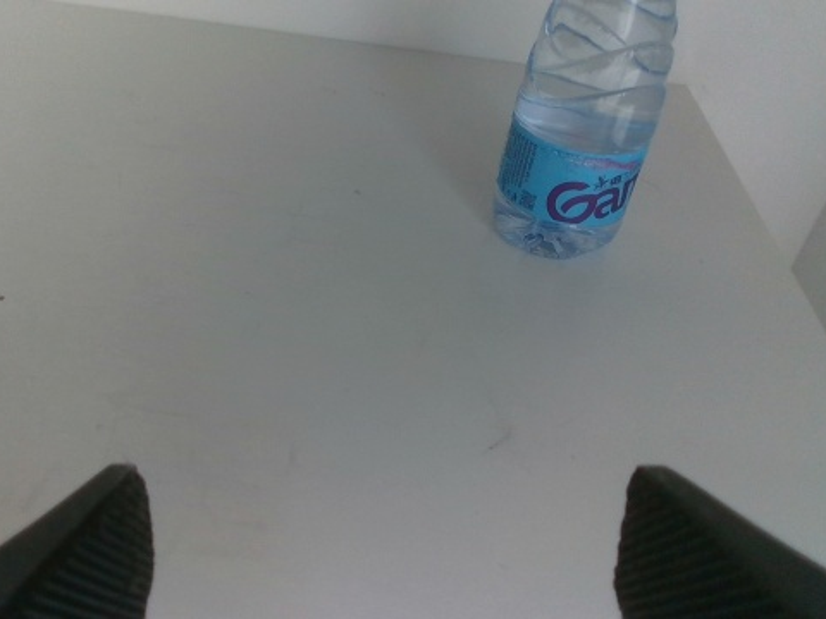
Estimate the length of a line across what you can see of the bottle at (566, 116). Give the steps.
Real size ≈ 6.4 cm
Edge pixels: (516, 102), (650, 140)
Apparent size = √((650 - 516)² + (140 - 102)²) = 139 px
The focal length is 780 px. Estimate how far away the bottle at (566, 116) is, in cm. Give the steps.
Depth = focal length × real size / apparent size = 780 × 6.4 / 139 = 35.9 cm
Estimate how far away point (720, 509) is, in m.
0.099
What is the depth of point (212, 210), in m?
0.400
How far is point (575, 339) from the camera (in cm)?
35.5
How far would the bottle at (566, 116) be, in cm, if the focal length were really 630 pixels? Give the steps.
Depth = focal length × real size / apparent size = 630 × 6.4 / 139 = 29.0 cm
